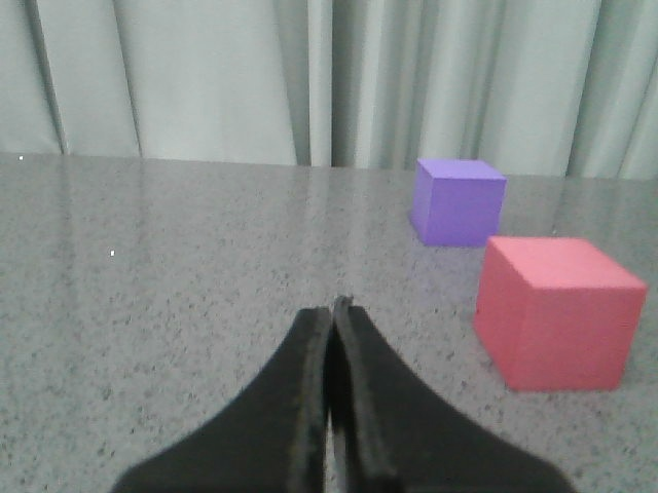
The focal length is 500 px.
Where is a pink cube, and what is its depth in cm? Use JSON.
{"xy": [558, 310], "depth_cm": 24.4}
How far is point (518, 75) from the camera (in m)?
0.63
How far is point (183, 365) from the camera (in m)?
0.27
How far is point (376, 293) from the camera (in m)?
0.35
